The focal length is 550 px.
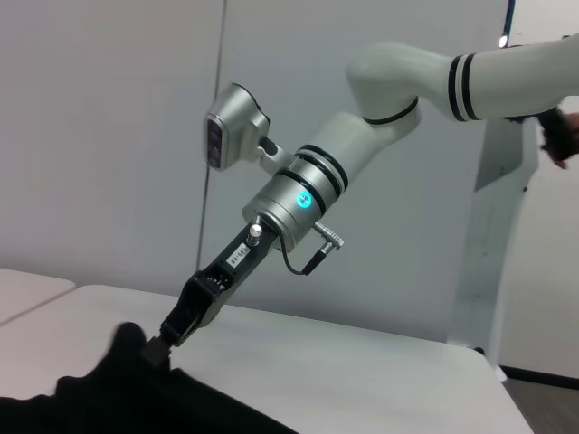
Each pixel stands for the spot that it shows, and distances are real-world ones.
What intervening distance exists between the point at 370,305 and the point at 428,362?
130 mm

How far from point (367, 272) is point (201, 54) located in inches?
14.82

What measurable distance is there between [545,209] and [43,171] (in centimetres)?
197.7

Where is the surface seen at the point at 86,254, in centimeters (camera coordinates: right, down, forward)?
(-29.1, 5.2, 81.9)

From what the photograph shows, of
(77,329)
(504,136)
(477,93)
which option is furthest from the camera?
(504,136)

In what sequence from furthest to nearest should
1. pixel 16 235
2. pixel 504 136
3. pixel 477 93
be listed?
pixel 504 136, pixel 16 235, pixel 477 93

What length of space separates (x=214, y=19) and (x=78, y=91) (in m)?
0.219

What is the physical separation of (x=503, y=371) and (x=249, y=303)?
1.897 m

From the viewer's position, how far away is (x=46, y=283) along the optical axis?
770 millimetres

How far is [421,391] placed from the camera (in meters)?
0.582

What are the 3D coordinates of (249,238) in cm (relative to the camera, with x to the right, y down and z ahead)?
(-2.8, 1.5, 44.4)

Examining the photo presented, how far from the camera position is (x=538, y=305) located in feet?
7.486

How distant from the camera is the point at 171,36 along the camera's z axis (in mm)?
753

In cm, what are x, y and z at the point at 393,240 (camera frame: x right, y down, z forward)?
(15.1, 2.8, 75.5)

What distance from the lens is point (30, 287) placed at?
739 mm

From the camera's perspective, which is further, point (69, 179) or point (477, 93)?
point (69, 179)

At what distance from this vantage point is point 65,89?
783 millimetres

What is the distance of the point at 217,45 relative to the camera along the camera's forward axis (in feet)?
2.451

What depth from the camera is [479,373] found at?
0.653m

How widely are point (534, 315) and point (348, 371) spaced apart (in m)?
1.948

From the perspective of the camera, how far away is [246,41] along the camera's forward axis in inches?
29.21

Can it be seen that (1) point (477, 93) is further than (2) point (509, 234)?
No

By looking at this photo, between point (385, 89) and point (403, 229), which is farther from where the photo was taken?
point (403, 229)
